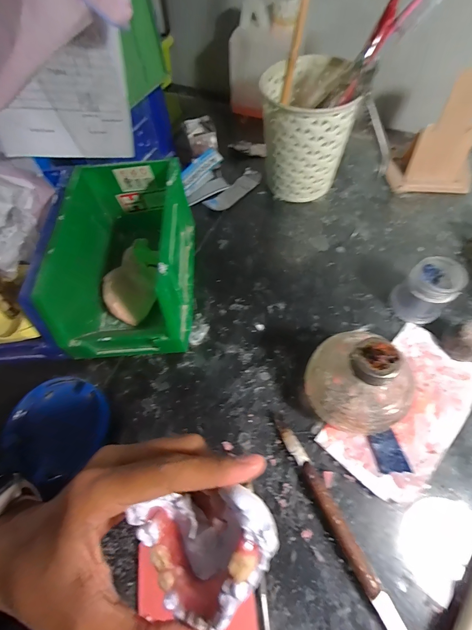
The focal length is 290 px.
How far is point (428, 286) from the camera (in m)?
0.24
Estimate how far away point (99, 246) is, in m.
0.23
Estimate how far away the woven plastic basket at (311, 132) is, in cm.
33.1
